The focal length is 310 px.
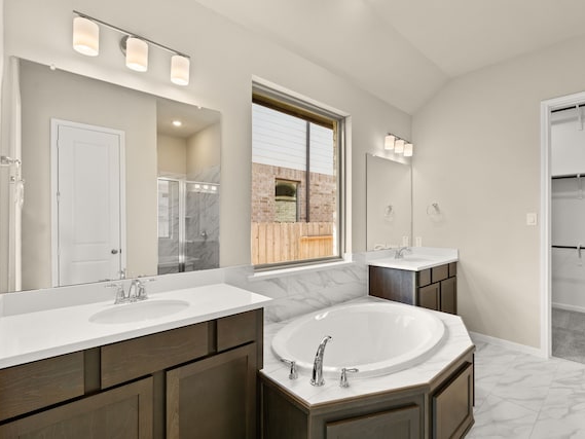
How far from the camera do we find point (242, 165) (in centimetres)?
214

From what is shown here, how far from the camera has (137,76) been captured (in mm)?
1721

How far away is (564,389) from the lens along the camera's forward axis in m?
2.24

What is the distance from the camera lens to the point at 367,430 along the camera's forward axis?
133 centimetres

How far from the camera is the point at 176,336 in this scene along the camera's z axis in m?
1.30

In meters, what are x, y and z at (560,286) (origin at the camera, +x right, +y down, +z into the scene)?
(3.53, 0.88, 4.03)

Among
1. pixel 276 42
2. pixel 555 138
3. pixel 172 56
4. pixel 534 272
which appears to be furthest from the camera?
pixel 555 138

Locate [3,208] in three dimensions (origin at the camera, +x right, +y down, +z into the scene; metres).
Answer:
(-1.20, -0.05, 1.35)

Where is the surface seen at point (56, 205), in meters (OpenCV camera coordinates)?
(-1.08, -0.07, 1.48)

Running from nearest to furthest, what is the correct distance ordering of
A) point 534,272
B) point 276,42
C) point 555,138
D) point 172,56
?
point 172,56
point 276,42
point 534,272
point 555,138

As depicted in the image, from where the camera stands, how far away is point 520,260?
2.87 metres

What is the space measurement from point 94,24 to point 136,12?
296mm

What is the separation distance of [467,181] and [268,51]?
2.35 m

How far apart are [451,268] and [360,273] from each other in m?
1.08

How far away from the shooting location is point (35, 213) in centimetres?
143

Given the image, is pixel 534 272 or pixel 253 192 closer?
pixel 253 192

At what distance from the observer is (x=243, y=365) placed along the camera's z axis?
1.50 meters

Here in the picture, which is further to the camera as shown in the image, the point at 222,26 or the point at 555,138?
the point at 555,138

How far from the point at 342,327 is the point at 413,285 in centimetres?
77

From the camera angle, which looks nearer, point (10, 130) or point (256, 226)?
point (10, 130)

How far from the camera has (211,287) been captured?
1.87 m

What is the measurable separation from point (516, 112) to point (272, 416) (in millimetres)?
3243

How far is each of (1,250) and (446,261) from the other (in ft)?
10.7
